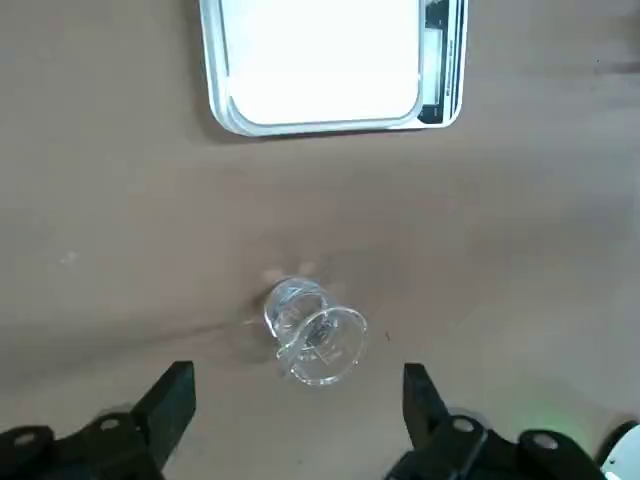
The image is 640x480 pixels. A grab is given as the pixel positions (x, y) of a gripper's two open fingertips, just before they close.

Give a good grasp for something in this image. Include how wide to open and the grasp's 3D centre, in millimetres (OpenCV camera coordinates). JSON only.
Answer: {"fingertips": [[285, 372], [363, 310]], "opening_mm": 74, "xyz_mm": [3, 72, 295]}

